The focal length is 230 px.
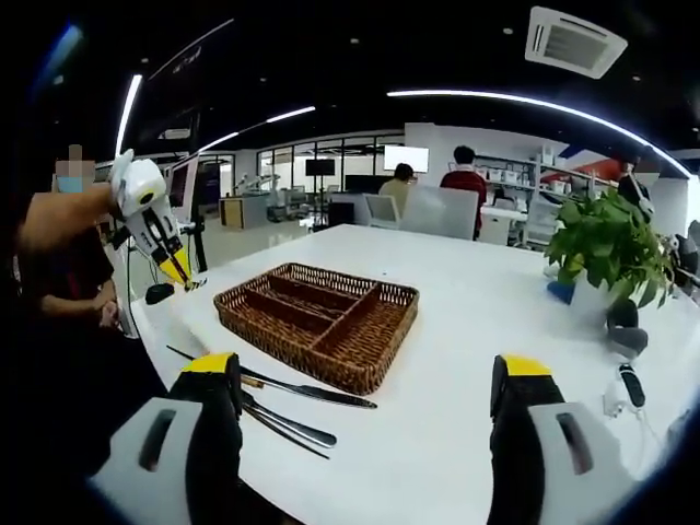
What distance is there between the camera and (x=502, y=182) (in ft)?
11.440

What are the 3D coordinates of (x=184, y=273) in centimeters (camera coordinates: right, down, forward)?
(-25.4, 2.5, 25.7)

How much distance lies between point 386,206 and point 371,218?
322 mm

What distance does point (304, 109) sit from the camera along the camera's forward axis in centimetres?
358.8

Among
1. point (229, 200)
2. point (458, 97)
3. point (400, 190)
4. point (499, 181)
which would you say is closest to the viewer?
point (400, 190)

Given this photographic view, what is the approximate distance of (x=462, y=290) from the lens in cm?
57.0

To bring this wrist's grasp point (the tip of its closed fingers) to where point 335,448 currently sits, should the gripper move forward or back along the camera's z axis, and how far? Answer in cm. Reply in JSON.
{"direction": "forward", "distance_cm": 6.2}

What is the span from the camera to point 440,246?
97.2 cm

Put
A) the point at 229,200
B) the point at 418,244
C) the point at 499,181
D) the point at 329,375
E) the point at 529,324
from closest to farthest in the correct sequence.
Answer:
the point at 329,375
the point at 529,324
the point at 418,244
the point at 499,181
the point at 229,200

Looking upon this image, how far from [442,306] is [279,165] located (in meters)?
5.570

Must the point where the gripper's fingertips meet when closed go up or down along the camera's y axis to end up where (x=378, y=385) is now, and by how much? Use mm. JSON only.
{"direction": "down", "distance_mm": 122}

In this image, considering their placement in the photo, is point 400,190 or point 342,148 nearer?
point 400,190

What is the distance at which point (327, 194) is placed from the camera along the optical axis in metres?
4.977

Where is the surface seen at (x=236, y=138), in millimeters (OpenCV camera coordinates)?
(-3101, -2907, 4532)

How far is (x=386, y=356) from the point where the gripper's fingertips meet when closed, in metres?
0.182

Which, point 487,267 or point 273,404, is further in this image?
point 487,267

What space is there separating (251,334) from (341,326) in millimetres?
157

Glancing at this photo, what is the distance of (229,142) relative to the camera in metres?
4.541

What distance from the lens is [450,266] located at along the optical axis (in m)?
0.741

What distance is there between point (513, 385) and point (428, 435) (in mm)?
214

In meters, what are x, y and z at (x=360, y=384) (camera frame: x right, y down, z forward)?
(-0.003, 0.163, 0.263)

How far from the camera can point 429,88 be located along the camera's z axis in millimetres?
2639

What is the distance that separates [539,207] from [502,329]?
227.7 centimetres

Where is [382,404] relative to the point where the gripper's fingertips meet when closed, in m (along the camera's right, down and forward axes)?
(0.014, 0.138, 0.130)

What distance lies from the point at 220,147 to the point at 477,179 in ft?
18.879

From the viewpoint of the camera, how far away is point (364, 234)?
1153 millimetres

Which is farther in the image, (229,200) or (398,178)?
(229,200)
